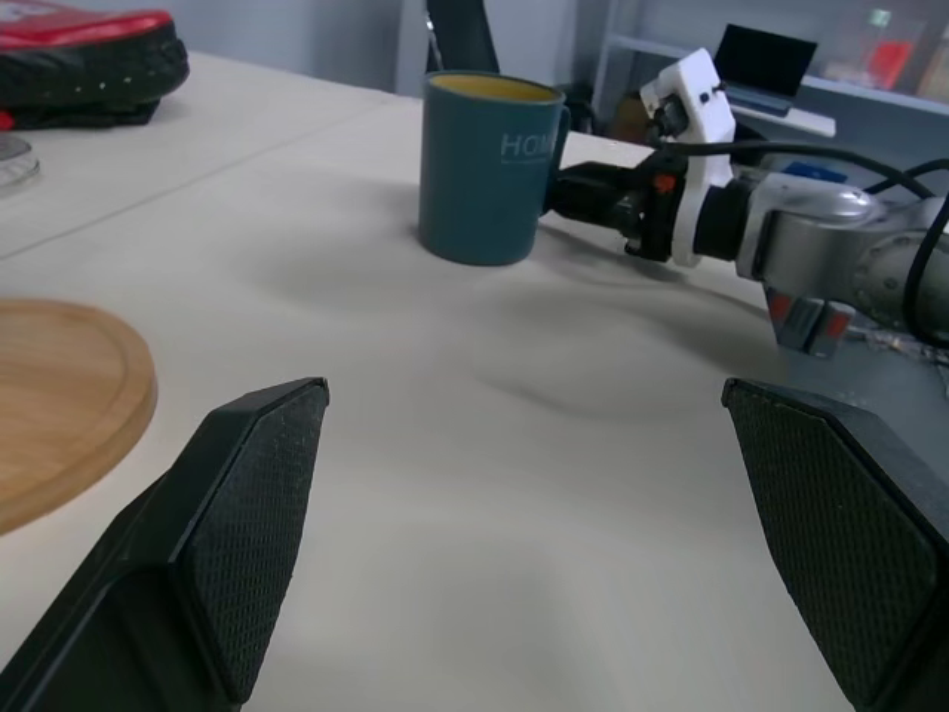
The camera depth at the mug is 0.317 m.
The real-world width of the mug is close to 0.076 m.
At full length, the mug measures close to 0.117 m.
